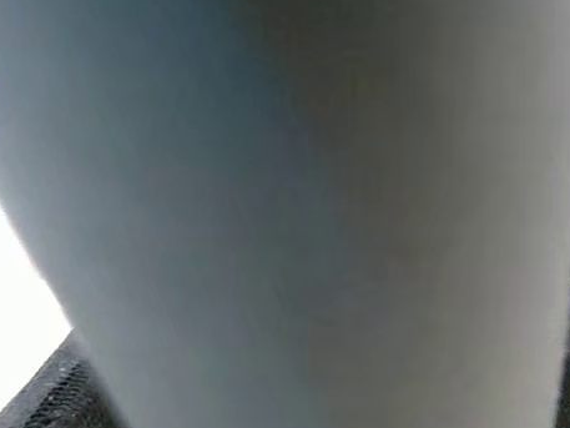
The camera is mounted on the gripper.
The camera sees the surface at (59,389) at a depth of six centimetres.
The camera sees the surface at (520,86) at a depth of four centimetres.
The camera sees the surface at (474,184) at a depth of five centimetres.
The camera sees the surface at (116,135) at a depth of five centimetres.
The camera sees the surface at (489,19) at a depth of four centimetres.
